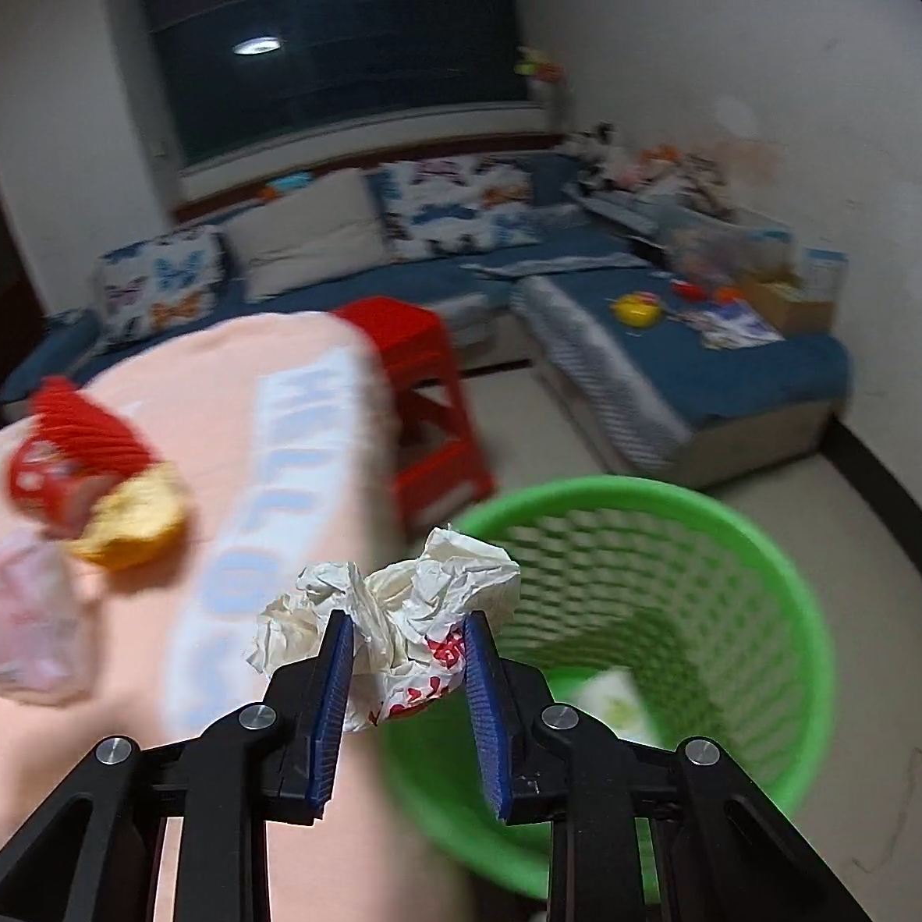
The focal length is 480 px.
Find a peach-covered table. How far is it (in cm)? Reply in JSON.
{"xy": [331, 897], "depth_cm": 14.4}
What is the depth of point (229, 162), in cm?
200.7
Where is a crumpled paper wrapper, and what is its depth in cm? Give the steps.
Location: (395, 617)
Opposite edges: (372, 574), (412, 711)
Apparent span = √((412 − 372)² + (711 − 574)²) = 143 px
Physical span ≈ 3.9 cm
Depth = focal length × physical span ÷ apparent span = 480 × 3.9 ÷ 143 = 13.1 cm
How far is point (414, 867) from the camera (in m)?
0.161
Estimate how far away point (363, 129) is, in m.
2.004
